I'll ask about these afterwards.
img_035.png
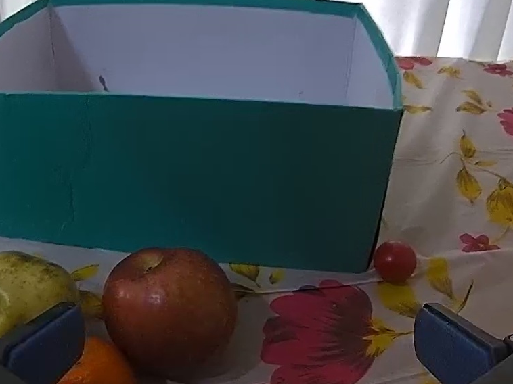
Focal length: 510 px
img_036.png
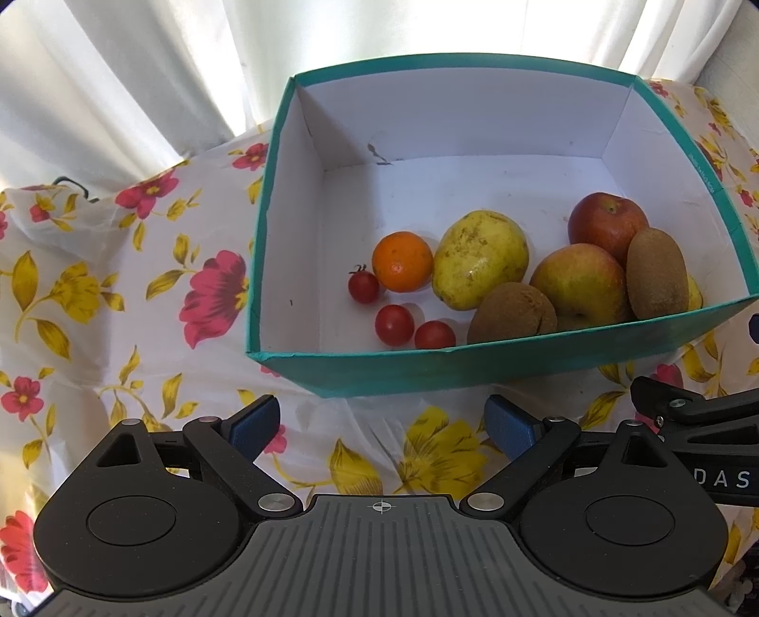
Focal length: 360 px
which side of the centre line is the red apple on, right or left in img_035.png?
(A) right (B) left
B
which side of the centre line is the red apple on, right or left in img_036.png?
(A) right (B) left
A
